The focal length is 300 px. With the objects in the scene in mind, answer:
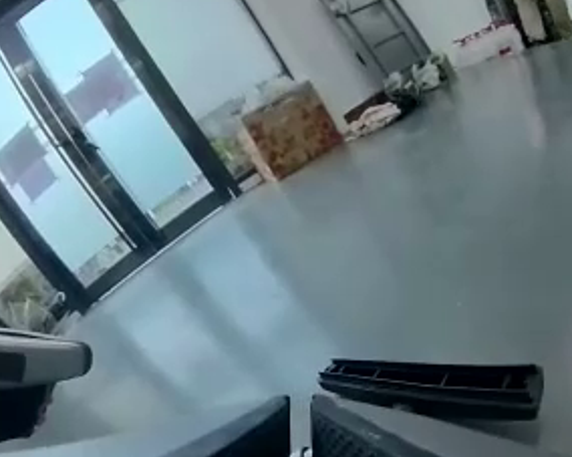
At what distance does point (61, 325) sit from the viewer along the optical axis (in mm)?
2168

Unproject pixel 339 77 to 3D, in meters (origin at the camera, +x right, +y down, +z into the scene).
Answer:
(0.414, -1.211, 2.307)

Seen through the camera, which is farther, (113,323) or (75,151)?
(75,151)

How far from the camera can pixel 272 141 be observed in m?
2.072

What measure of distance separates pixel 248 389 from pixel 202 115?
232.4 centimetres

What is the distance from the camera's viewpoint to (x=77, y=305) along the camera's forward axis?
2.281 meters

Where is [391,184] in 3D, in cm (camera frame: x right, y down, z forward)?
(33.0, -14.2, 92.6)

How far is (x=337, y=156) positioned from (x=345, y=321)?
4.629ft

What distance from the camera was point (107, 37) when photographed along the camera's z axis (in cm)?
205.3

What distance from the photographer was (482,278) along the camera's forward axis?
40.2 cm

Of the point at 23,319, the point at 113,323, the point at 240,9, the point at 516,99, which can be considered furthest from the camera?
the point at 240,9

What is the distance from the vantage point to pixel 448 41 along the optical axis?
7.964ft

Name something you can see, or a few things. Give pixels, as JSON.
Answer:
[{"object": "nozzle", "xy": [436, 387]}]

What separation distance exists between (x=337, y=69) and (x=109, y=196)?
2056 millimetres

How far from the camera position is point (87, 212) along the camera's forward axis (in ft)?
7.365

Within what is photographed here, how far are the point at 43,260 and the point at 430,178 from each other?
2780 millimetres

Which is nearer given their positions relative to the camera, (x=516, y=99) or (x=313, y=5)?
(x=516, y=99)

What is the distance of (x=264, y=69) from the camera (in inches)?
96.80
